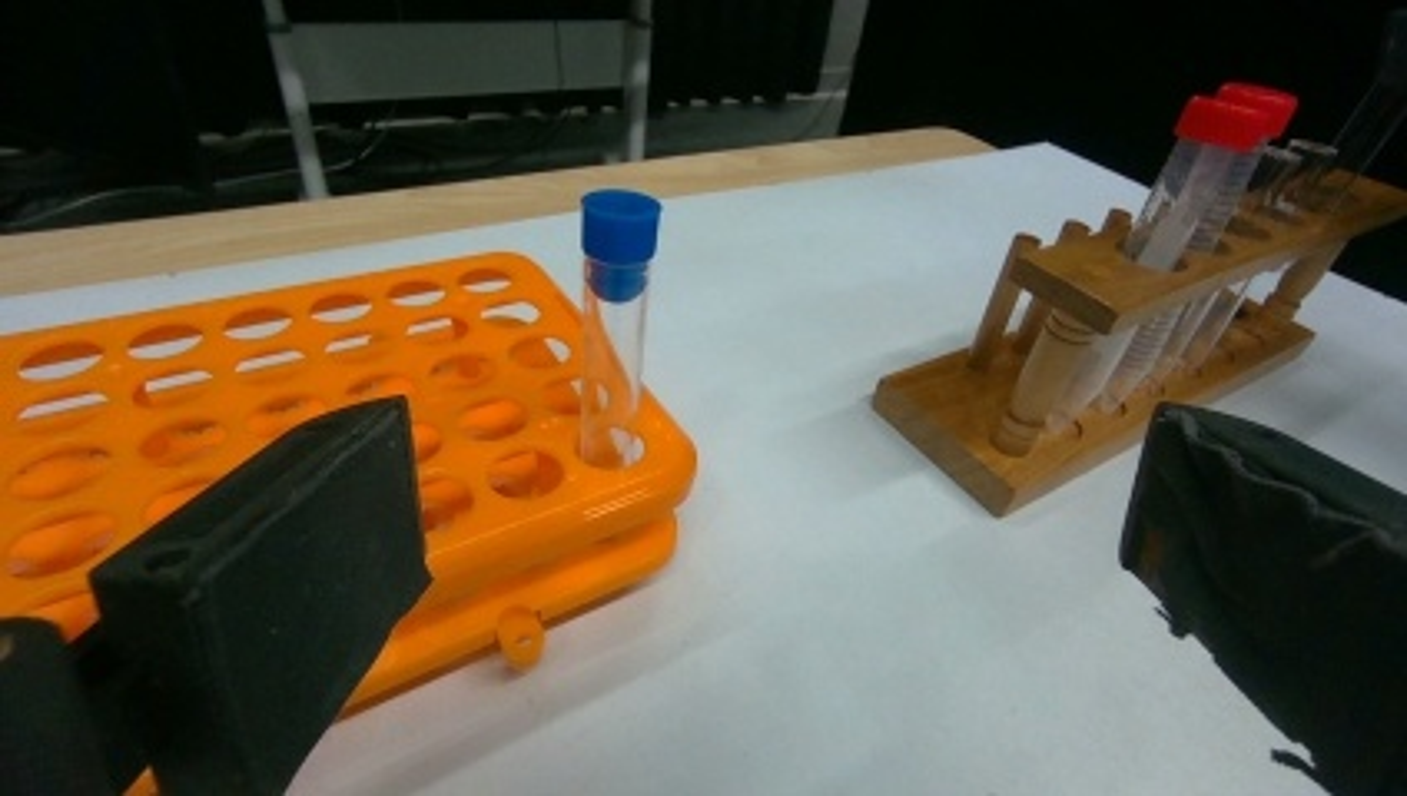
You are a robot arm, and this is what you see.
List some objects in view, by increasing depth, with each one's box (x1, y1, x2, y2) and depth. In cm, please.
test tube with blue cap: [581, 189, 660, 468]; 14.4 cm
test tube with red cap: [1049, 96, 1264, 431]; 20.4 cm
test tube with red cap: [1151, 83, 1297, 378]; 21.4 cm
wooden test tube rack: [873, 179, 1407, 517]; 27.1 cm

